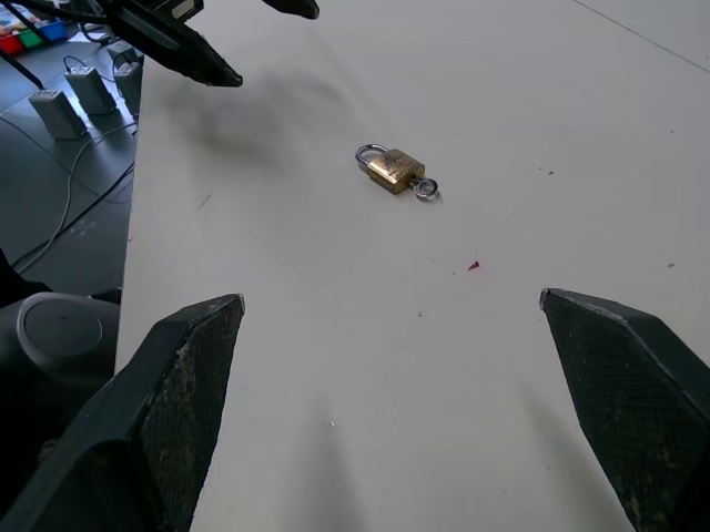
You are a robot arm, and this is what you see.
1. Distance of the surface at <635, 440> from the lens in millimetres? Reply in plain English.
Around 70 mm.
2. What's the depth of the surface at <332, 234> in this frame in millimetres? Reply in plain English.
I'd estimate 221 mm.
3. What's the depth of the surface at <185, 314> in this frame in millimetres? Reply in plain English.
The depth is 83 mm.
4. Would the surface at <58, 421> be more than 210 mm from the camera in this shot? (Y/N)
Y
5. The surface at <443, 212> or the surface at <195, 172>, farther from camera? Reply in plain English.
the surface at <195, 172>
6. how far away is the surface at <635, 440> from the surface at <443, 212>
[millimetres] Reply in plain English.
I get 165 mm.
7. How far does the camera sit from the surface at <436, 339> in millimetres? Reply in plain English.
Looks like 177 mm.
